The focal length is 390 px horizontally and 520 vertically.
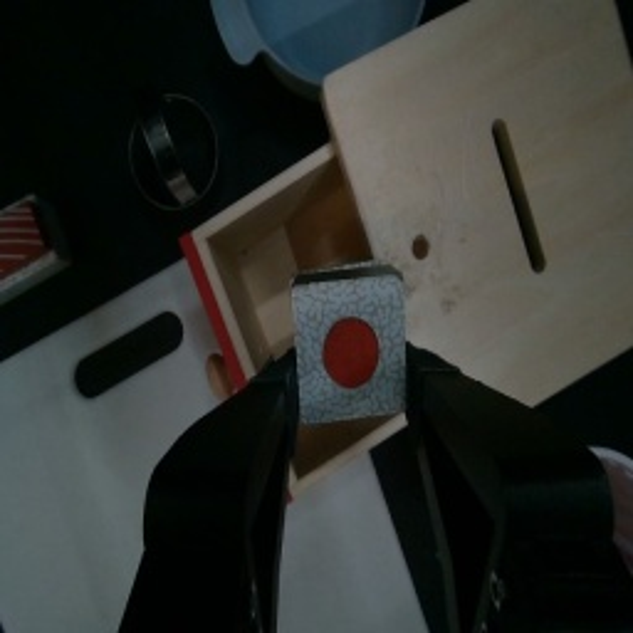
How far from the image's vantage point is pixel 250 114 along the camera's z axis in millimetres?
292

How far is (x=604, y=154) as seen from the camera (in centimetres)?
19.6

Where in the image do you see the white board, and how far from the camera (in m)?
(100, 483), 0.282 m

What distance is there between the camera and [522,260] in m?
0.192

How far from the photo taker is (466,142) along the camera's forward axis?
0.189 metres

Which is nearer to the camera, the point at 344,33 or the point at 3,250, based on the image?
the point at 3,250

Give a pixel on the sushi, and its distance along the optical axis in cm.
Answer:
(347, 349), 13.0 cm

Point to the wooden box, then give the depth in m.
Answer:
[471, 149], 0.189 m

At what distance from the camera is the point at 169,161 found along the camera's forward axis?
0.223 metres

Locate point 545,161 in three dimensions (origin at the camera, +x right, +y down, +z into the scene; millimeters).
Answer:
(114, -59, 193)

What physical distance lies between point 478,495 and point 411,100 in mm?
150

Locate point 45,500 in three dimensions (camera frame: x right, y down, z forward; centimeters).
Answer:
(-19.9, 10.0, 27.9)

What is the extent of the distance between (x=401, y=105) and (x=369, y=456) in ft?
0.642

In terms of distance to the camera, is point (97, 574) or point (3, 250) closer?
point (3, 250)

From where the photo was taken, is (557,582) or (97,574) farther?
(97,574)

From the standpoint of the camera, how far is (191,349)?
0.288m

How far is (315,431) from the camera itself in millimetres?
248

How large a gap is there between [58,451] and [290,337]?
0.180 m

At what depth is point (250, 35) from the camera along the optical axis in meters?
0.239

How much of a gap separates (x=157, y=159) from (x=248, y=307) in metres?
0.086
